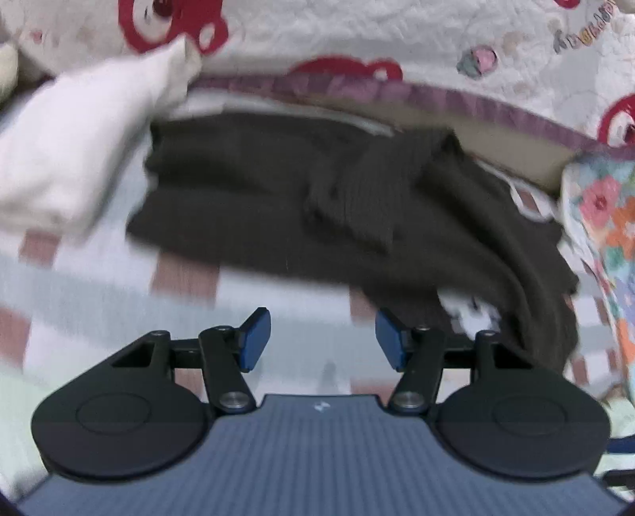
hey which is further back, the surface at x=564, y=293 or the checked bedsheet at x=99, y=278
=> The surface at x=564, y=293
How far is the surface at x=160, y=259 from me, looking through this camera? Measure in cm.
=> Approx. 28.1 cm
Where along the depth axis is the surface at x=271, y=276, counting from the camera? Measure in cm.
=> Approx. 30.7 cm
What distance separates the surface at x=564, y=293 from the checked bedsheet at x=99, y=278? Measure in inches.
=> Approx. 28.4 in
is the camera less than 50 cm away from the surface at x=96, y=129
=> Yep
